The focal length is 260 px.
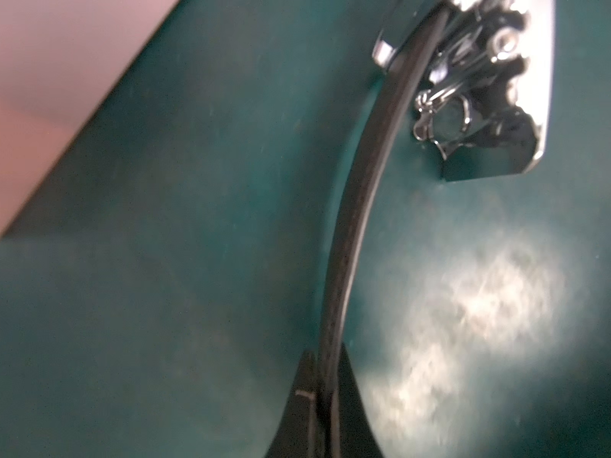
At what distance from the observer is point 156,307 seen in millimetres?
119

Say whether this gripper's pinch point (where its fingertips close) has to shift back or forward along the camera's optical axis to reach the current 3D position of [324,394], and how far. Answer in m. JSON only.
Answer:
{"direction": "back", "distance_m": 0.022}

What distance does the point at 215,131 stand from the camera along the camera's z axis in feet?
0.367

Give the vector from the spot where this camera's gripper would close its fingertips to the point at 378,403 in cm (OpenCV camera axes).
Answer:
(2.7, 2.0, 1.2)

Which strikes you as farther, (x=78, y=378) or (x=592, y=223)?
(x=78, y=378)

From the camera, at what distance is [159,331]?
119 mm

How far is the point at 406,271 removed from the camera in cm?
10.4

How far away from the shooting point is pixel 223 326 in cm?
11.5

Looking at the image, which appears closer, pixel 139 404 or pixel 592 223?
pixel 592 223

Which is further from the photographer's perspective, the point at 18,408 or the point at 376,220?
the point at 18,408

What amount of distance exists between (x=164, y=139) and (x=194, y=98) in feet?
0.070

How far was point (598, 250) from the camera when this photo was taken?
0.095m

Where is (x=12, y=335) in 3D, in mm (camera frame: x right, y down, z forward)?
(-139, 47, 128)

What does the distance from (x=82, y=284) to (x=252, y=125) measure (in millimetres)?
104

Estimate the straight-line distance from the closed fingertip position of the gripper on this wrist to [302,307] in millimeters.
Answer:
23

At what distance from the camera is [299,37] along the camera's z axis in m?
0.106

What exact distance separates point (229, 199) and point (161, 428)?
103mm

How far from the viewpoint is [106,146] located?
11.9cm

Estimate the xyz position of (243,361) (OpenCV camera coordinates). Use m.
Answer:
(-0.027, 0.054, 0.114)

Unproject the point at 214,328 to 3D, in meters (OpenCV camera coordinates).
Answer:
(-0.040, 0.041, 0.116)

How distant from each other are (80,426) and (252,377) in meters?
0.087

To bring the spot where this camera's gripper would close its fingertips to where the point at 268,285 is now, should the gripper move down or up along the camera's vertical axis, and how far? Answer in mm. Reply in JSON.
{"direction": "up", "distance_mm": 26}

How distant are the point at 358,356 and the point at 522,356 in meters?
0.065

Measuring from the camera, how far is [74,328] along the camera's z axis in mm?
124

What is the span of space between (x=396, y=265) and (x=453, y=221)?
2.8 cm
